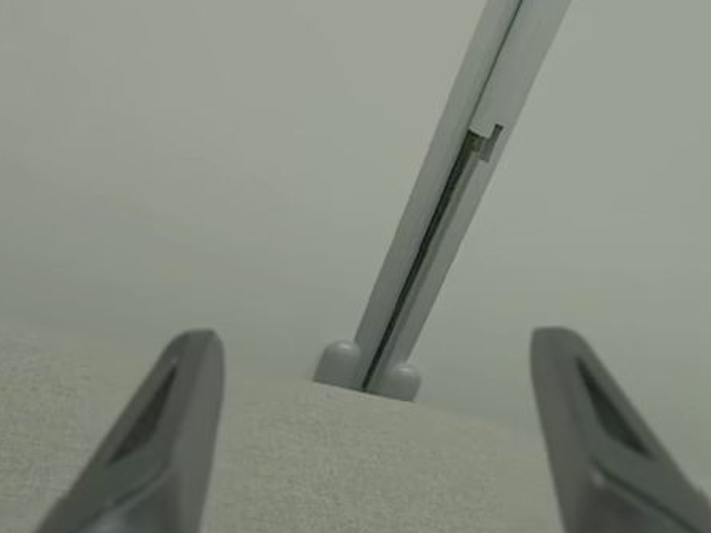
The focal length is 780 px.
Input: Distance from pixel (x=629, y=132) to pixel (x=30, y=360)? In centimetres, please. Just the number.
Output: 56.7
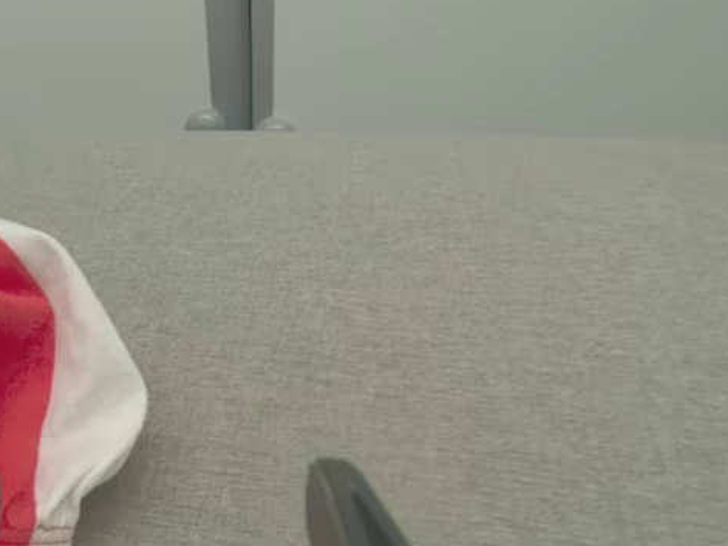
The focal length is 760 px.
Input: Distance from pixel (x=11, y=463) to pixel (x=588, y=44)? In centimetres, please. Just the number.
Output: 60.8
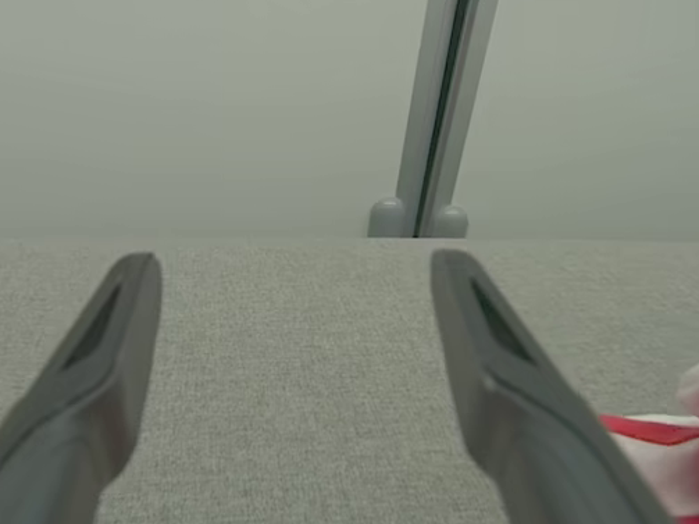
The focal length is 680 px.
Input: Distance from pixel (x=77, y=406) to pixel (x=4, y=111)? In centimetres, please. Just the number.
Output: 66.0
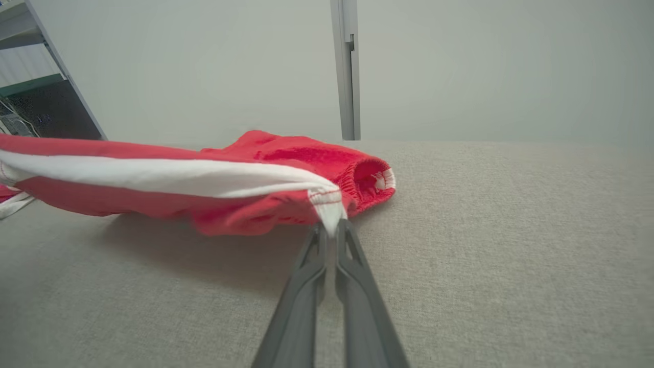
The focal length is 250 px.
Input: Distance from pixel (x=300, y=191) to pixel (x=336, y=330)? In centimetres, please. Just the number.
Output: 10.1
